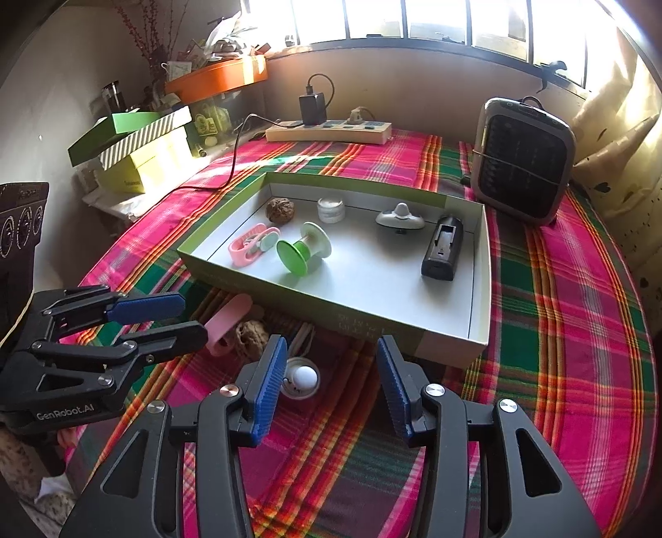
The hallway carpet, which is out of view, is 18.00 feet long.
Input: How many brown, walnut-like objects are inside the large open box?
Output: One
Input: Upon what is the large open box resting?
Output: A plaid tablecloth
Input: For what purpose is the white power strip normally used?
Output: Supplying electricity to several devices
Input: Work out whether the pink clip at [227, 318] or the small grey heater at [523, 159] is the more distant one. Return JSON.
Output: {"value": "small grey heater"}
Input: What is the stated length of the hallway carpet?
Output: The hallway carpet is 18.00 feet long.
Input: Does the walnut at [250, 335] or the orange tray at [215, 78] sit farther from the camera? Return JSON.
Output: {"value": "orange tray"}
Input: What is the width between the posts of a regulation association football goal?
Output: 7.32 metres
